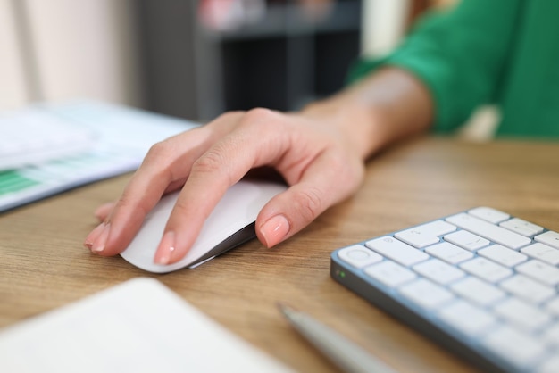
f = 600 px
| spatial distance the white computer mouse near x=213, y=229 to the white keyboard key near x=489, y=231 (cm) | 11.3 |
